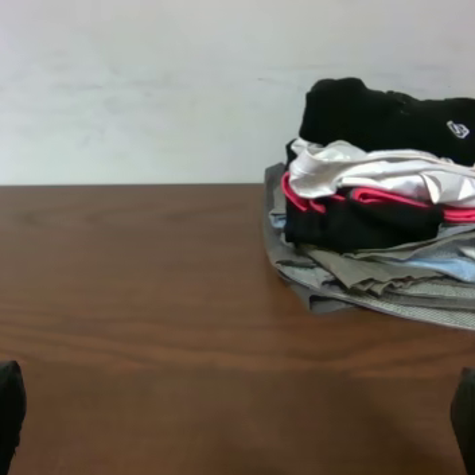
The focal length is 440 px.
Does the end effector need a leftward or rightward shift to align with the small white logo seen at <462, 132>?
right
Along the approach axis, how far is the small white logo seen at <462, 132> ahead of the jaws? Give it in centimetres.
36.4
